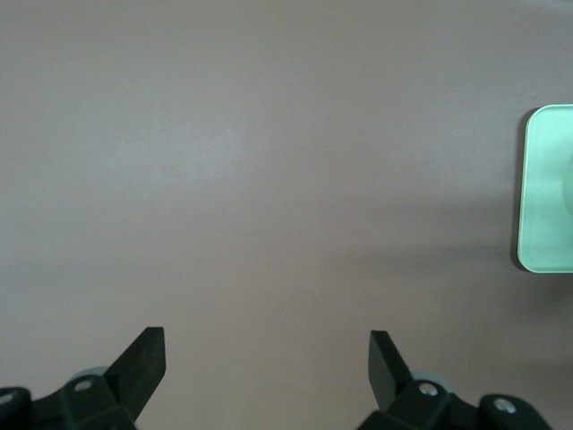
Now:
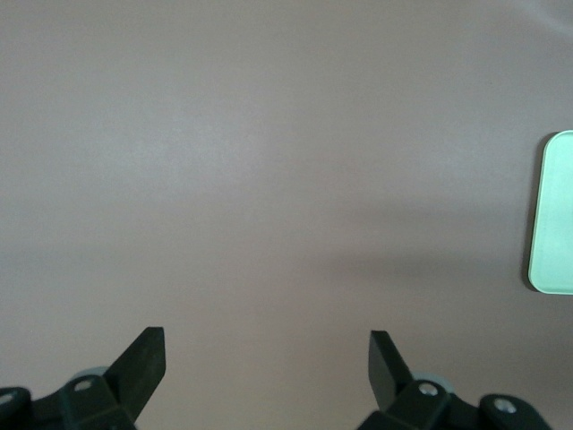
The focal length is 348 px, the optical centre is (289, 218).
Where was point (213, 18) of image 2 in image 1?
[186, 16]
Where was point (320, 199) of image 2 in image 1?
[301, 189]
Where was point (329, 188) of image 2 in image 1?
[311, 177]
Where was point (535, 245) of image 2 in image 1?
[523, 224]
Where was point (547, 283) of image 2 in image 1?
[537, 262]
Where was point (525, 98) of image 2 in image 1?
[504, 76]
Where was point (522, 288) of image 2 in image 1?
[514, 270]
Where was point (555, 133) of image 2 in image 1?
[536, 109]
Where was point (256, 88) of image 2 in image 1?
[232, 82]
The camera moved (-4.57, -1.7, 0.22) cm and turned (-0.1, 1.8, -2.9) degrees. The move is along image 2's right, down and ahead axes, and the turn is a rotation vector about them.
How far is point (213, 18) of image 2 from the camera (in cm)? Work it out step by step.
Same point in image 1: (186, 16)
Lens distortion: small
With the camera's turn undone = (186, 16) rotated by (0.1, -1.8, 2.9) degrees = (184, 8)
Shift in x = 184 - 213 = -29 px
Pixels from centre = 184 - 289 = -105 px
Depth = (focal length * move right - pixels from centre * move ahead) / shift = (348 * (-4.57) - (-105) * 0.22) / (-29) = (-1590.36 - (-23.1)) / (-29) = -1567.26 / (-29) = 54.0 cm
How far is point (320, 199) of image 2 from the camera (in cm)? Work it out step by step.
Same point in image 1: (301, 189)
Lens distortion: small
With the camera's turn undone = (301, 189) rotated by (0.1, -1.8, 2.9) degrees = (292, 189)
Shift in x = 292 - 320 = -28 px
Pixels from centre = 292 - 289 = 3 px
Depth = (focal length * move right - pixels from centre * move ahead) / shift = (348 * (-4.57) - 3 * 0.22) / (-28) = (-1590.36 - 0.66) / (-28) = -1591.02 / (-28) = 56.8 cm
